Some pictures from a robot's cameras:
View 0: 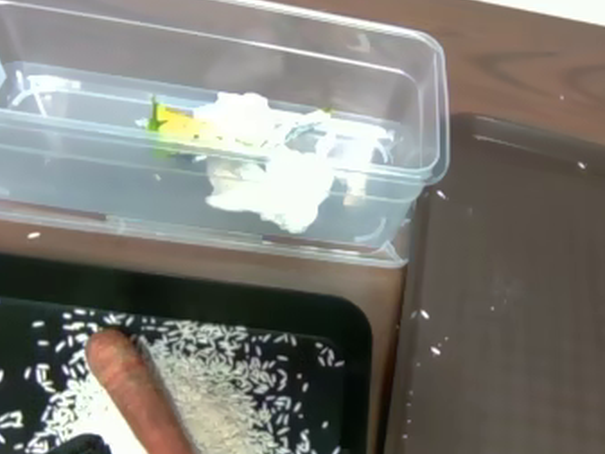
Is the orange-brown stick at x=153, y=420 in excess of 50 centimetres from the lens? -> nope
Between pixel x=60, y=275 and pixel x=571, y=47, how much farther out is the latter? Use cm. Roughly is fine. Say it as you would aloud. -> twenty-three centimetres
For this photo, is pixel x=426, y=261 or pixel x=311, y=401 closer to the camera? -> pixel x=311, y=401
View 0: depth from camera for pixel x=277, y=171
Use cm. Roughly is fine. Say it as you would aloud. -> thirty-six centimetres
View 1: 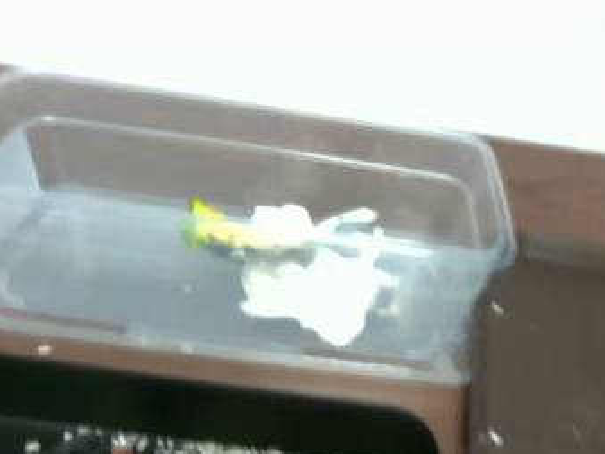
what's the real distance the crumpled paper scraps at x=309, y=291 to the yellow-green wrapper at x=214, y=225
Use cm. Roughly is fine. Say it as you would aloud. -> seven centimetres
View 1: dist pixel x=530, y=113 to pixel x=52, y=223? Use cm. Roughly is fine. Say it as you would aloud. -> forty-nine centimetres
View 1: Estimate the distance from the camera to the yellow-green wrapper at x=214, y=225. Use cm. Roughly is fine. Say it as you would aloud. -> thirty centimetres
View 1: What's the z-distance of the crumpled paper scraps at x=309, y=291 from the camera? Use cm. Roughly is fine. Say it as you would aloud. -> thirty-three centimetres
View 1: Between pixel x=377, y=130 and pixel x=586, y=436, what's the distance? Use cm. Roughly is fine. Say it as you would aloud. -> twenty-four centimetres
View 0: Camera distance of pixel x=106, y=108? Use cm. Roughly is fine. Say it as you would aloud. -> forty-eight centimetres
